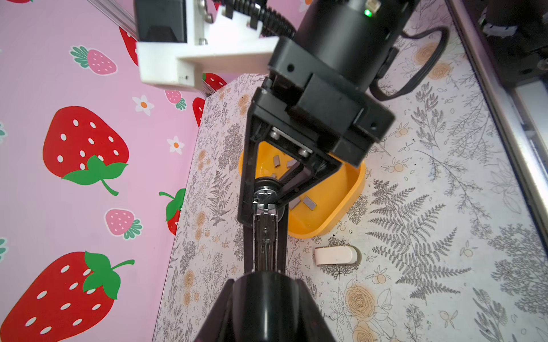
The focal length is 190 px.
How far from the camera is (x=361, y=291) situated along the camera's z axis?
0.275 m

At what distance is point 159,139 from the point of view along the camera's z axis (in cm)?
64.4

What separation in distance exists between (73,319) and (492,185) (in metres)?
0.789

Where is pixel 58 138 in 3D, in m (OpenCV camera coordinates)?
(-0.494, -0.093, 0.454)

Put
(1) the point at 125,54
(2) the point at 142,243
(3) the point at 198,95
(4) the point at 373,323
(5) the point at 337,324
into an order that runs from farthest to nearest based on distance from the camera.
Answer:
(3) the point at 198,95, (1) the point at 125,54, (2) the point at 142,243, (5) the point at 337,324, (4) the point at 373,323

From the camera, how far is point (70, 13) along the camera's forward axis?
50.7cm

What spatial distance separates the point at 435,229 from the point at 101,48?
86.3 centimetres

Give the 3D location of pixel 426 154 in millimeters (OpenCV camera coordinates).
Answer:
(234, -34, 279)

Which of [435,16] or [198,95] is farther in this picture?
[198,95]

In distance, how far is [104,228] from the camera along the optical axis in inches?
19.59

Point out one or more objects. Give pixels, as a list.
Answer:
- staples [309,202]

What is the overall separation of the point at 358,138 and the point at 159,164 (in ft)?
2.192

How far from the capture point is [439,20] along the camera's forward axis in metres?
0.327

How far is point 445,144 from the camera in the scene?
0.270 metres

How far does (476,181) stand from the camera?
240mm

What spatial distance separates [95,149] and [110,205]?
0.145 m

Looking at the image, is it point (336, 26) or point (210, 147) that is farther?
point (210, 147)

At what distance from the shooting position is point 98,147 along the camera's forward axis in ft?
1.683
